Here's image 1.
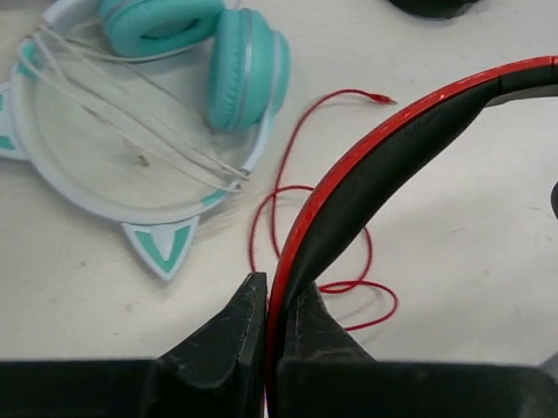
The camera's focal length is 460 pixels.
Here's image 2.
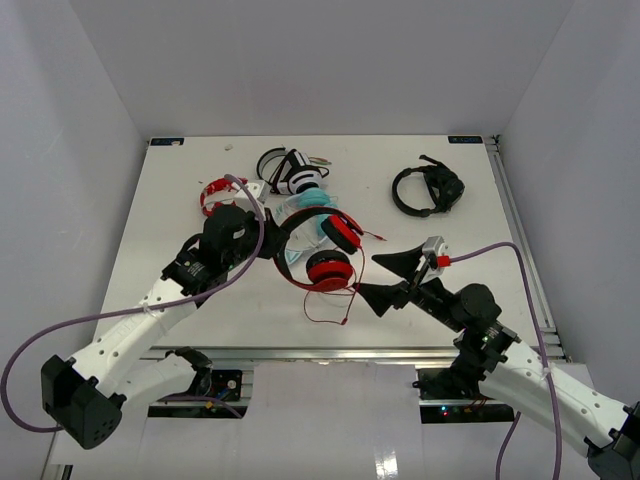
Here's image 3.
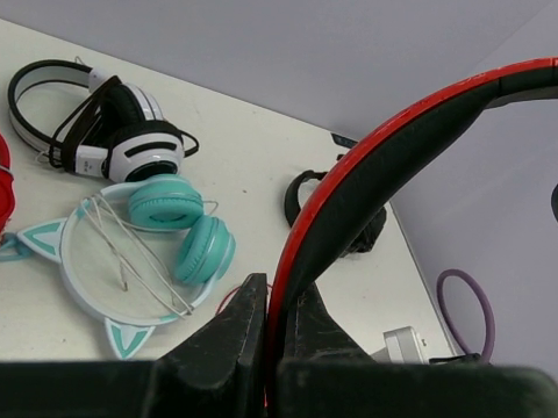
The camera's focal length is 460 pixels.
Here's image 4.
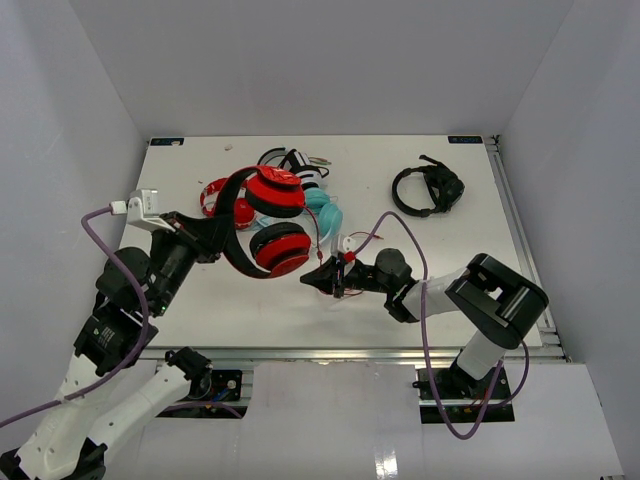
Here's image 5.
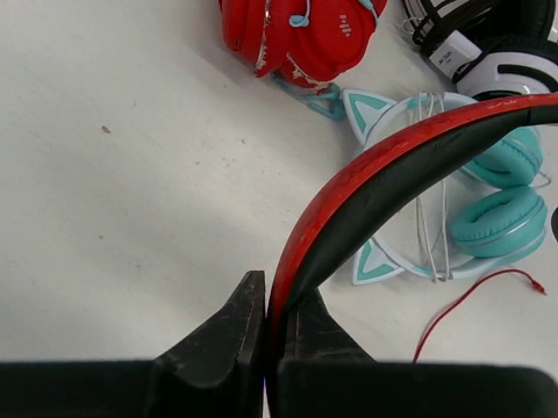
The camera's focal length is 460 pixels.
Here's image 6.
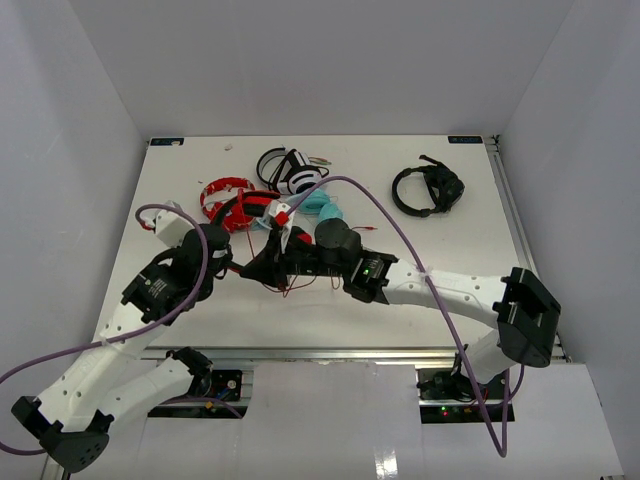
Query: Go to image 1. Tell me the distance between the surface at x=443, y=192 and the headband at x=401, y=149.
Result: around 0.356 meters
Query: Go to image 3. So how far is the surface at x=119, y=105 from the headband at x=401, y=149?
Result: around 0.512 meters
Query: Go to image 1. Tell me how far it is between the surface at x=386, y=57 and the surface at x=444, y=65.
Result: around 0.073 meters
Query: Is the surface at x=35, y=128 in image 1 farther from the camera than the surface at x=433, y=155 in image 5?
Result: yes
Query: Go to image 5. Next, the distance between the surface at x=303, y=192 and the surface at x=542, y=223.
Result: around 0.224 meters
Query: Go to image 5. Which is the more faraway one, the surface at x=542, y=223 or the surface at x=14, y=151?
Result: the surface at x=542, y=223
